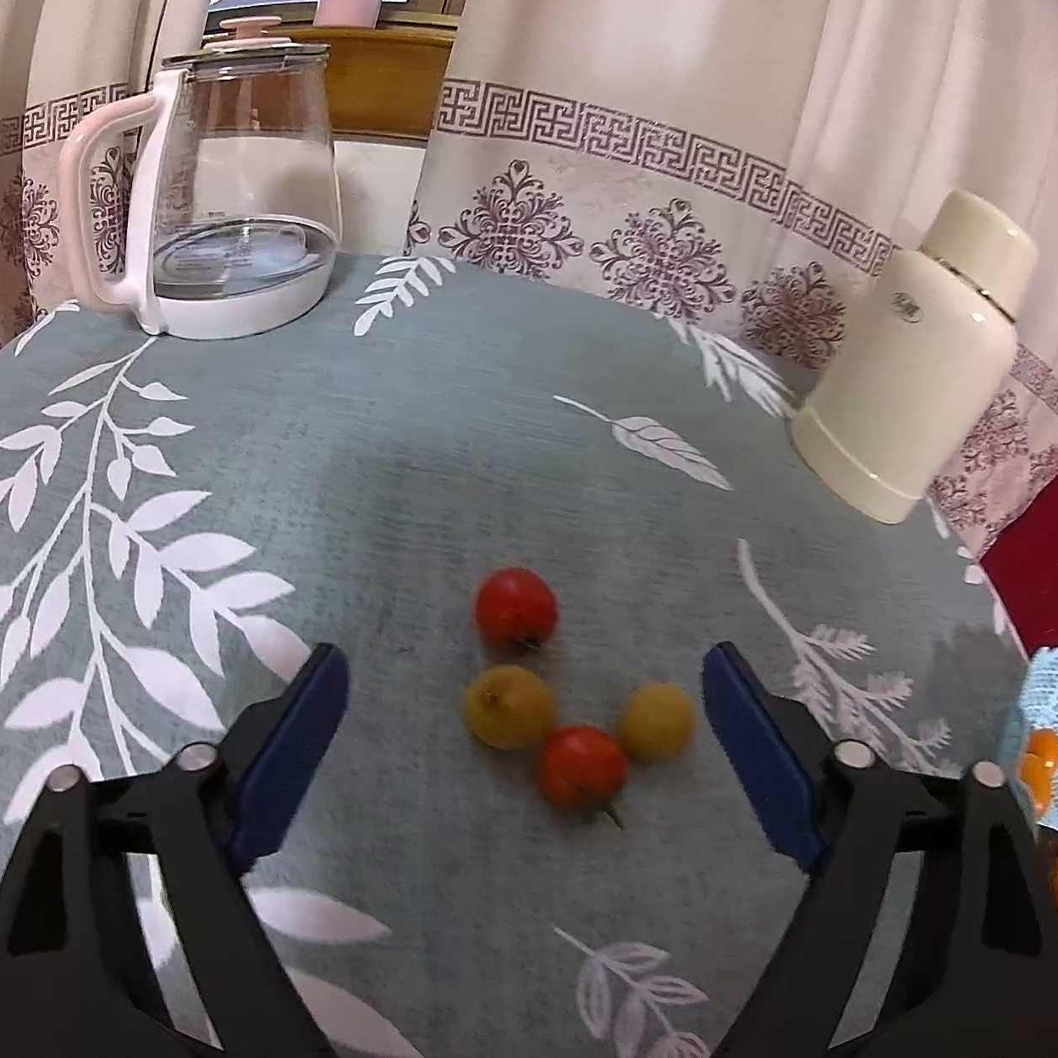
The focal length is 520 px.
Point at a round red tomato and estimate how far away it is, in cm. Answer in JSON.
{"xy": [515, 605], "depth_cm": 17.1}
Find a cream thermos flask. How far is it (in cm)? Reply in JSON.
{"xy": [923, 356], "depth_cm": 25.1}
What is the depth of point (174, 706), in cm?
13.0
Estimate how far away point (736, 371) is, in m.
0.402
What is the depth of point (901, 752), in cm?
17.9
